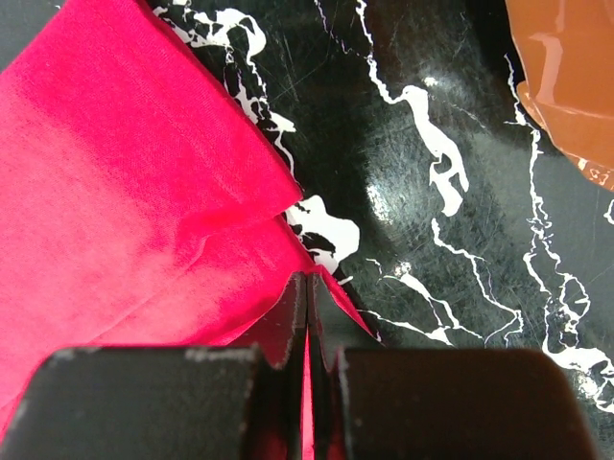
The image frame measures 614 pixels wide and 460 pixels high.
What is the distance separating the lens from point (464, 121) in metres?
0.13

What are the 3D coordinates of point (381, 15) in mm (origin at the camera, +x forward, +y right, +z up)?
(119, 23, 70)

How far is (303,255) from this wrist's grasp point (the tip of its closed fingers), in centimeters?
1.2

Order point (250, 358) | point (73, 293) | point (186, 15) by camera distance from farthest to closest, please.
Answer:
1. point (73, 293)
2. point (186, 15)
3. point (250, 358)

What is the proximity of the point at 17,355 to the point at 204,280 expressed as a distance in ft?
0.33

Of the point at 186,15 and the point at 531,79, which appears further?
the point at 186,15

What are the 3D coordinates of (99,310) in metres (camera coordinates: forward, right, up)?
(0.158, -0.090, -0.032)

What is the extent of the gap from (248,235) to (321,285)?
0.04m

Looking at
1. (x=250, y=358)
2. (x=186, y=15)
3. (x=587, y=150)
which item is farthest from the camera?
(x=186, y=15)

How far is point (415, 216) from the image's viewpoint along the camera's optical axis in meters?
0.15

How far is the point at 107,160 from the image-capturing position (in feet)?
0.43

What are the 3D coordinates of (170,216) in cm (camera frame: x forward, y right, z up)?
(14.1, -5.3, 0.7)

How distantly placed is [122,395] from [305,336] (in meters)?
0.06

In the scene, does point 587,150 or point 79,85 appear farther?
point 79,85

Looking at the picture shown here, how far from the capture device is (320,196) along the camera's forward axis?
5.74 inches

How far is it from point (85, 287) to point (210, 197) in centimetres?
6.7

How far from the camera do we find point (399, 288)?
0.537 ft

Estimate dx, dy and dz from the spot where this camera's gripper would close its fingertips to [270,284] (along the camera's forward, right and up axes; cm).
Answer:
(0.7, -1.5, -0.1)

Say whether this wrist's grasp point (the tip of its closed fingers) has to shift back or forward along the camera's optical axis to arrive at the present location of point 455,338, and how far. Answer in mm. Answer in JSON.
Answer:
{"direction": "forward", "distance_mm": 26}

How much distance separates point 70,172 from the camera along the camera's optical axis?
13.4 centimetres

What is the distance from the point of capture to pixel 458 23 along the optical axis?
4.71 inches

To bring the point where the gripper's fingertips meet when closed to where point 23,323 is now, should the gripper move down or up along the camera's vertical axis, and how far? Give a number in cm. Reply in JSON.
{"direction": "down", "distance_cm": 2.0}

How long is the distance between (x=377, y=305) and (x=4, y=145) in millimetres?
155

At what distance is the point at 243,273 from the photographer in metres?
0.15

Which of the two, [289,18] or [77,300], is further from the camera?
[77,300]

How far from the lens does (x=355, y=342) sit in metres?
0.08

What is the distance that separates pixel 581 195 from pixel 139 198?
0.17m
